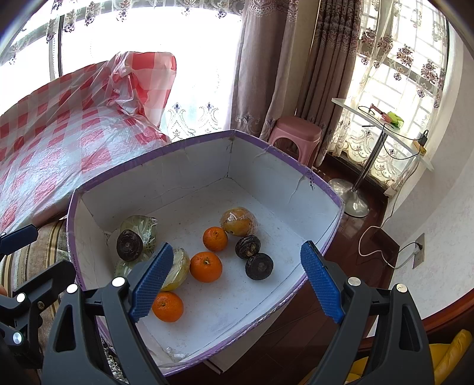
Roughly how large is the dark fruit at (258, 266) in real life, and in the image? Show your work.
True size ≈ 4.2 cm
Edges: (246, 274), (272, 259)
Size in the image = sqrt((272 - 246)^2 + (274 - 259)^2) = 30 px
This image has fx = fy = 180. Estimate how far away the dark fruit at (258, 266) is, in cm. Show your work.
Distance from the camera = focal length * true size / size in the image = 180 * 4.2 / 30 = 25.2 cm
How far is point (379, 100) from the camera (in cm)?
106.6
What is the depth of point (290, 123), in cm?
102.1
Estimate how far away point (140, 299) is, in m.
0.065
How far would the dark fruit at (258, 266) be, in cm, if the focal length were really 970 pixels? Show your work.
Distance from the camera = focal length * true size / size in the image = 970 * 4.2 / 30 = 135.8 cm
